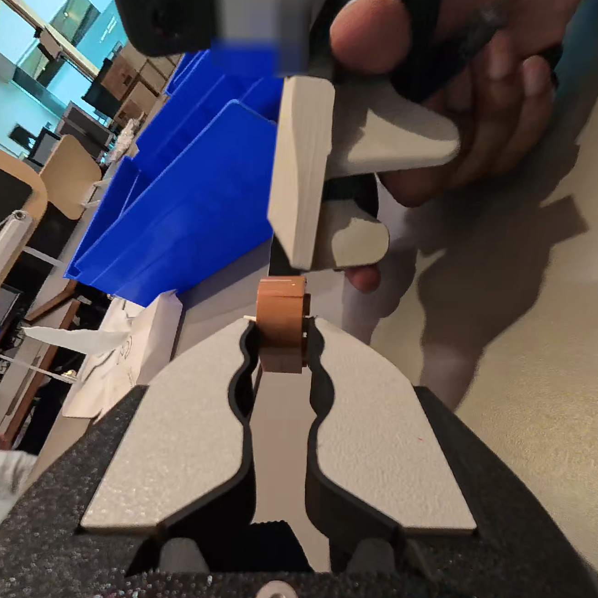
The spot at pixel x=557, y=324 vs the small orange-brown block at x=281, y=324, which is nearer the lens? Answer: The small orange-brown block at x=281, y=324
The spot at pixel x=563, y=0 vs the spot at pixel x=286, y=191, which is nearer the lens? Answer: The spot at pixel x=286, y=191
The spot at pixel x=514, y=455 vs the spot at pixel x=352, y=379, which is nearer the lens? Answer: The spot at pixel x=352, y=379
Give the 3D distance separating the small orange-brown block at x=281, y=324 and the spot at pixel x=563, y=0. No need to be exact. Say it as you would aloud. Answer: Seventeen centimetres
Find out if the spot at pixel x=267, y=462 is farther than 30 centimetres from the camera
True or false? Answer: False
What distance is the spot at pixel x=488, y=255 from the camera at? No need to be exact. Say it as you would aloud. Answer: Nineteen centimetres
